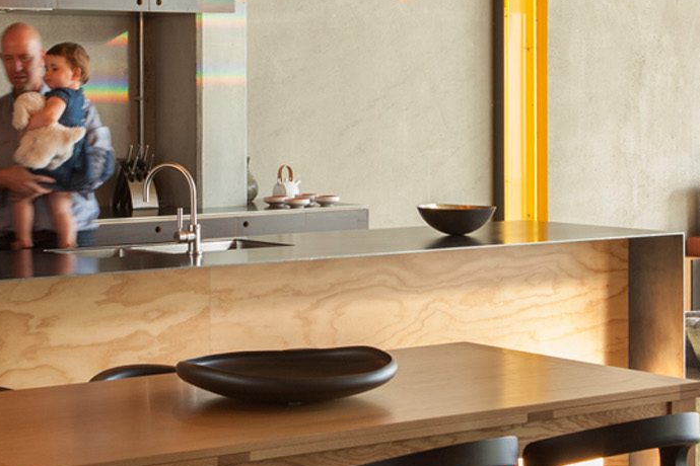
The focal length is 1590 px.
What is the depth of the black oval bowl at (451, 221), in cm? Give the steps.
Opposite edges: (417, 209), (493, 212)
True span ≈ 31.3 cm
Apparent span = √((493 - 417)² + (212 - 209)²) = 76 px
Distance = focal length · true span / apparent span = 1590 · 31.3 / 76 = 654.8 cm
